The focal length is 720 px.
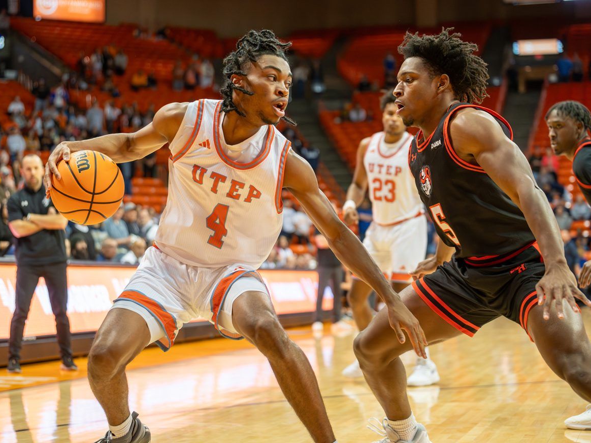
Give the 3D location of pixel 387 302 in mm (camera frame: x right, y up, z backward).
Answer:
(445, -392, -3482)

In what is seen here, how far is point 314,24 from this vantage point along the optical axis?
29034 millimetres

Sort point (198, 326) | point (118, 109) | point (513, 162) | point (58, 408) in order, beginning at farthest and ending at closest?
point (118, 109) > point (198, 326) > point (58, 408) > point (513, 162)

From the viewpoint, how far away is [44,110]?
18.2 m

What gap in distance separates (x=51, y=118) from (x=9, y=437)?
13630 mm

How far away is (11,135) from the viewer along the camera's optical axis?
50.9 ft

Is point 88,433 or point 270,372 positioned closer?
point 88,433

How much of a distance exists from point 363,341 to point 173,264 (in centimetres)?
108

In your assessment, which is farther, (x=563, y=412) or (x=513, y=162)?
(x=563, y=412)

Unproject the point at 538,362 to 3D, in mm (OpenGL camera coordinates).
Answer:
(2525, -1462, -7501)

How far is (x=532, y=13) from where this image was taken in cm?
2752

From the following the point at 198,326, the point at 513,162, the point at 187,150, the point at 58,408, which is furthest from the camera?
the point at 198,326

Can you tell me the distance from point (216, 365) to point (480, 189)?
5069 mm

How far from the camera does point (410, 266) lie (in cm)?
668

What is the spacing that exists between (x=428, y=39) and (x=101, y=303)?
6.10m

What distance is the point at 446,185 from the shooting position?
3.61m

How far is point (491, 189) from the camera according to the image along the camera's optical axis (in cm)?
352

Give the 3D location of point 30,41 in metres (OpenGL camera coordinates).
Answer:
(-8.31, 5.65, -22.55)

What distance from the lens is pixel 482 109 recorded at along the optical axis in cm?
347

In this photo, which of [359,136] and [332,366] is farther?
[359,136]

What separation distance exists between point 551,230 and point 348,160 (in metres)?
19.6

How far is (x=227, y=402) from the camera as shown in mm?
5752

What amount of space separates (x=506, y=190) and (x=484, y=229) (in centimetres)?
48
